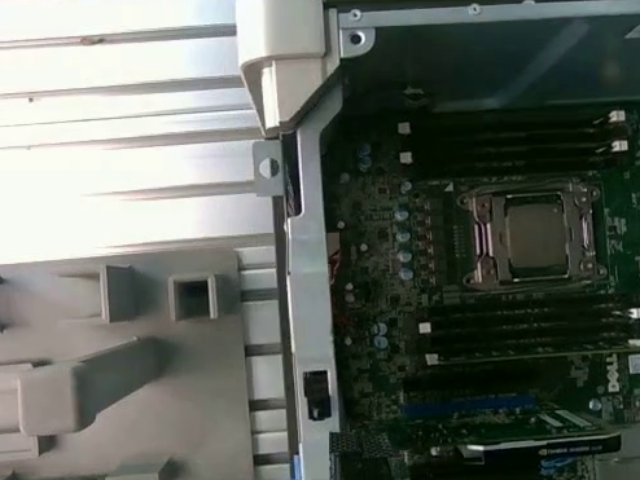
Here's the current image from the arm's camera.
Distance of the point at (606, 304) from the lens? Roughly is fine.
around 35 cm
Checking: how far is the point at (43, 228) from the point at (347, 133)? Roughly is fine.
around 23 cm
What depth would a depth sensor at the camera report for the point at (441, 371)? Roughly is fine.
around 35 cm
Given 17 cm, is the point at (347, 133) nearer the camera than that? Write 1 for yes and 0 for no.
0
